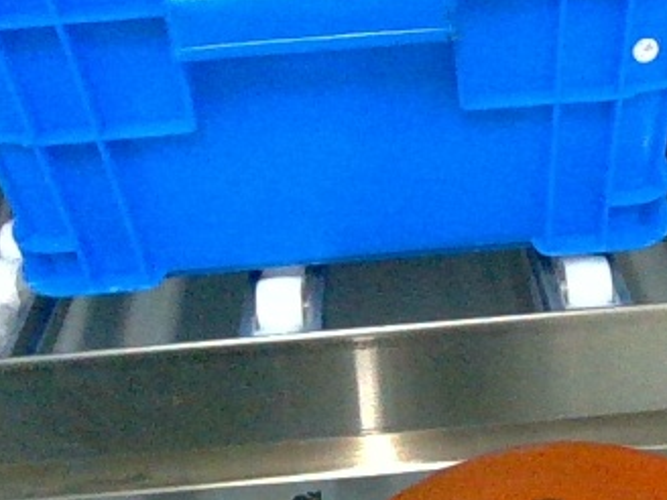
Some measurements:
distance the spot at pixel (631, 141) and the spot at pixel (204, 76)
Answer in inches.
7.2 inches
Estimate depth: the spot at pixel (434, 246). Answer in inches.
15.2 inches
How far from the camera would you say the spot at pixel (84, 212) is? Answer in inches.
14.8 inches
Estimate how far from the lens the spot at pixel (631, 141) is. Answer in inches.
13.7 inches
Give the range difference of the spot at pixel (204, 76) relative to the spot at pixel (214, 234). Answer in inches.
-2.0 inches
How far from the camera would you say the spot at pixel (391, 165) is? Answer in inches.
14.1 inches
